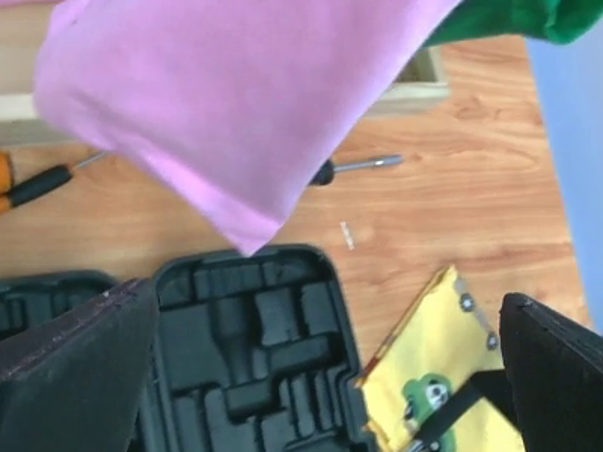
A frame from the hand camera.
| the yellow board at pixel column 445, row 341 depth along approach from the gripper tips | 7.7 in |
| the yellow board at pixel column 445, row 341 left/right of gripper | Right |
